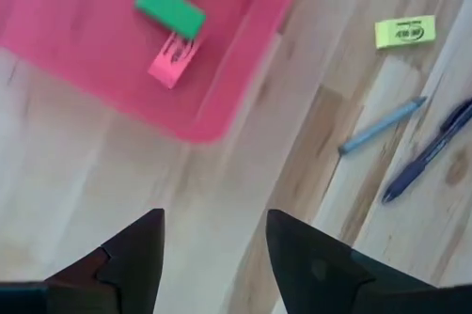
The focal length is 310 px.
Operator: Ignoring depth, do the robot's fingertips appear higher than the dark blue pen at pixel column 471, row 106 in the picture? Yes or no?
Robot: No.
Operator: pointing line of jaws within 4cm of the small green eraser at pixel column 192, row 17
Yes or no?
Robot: no
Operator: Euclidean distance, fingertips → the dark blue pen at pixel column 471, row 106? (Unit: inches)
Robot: Around 11.2in to the dark blue pen at pixel column 471, row 106.
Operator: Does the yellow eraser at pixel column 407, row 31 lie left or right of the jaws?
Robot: The answer is right.
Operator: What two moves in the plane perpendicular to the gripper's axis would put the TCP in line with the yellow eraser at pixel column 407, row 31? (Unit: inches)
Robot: The alignment correction needed for the yellow eraser at pixel column 407, row 31 in the tool frame is 6.5in right and 3.1in up.
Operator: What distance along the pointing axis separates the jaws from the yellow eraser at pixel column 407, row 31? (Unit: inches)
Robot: Estimated 6.9in.
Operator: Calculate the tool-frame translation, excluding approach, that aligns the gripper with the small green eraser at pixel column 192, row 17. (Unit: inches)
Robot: Aligning the claw with the small green eraser at pixel column 192, row 17 in the tool frame takes 0.4in left and 3.3in up.
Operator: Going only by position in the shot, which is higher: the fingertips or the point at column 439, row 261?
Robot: In the shot, the fingertips appear higher than the point at column 439, row 261.
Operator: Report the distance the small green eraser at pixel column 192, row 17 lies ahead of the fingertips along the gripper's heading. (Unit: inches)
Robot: The small green eraser at pixel column 192, row 17: 5.4in.
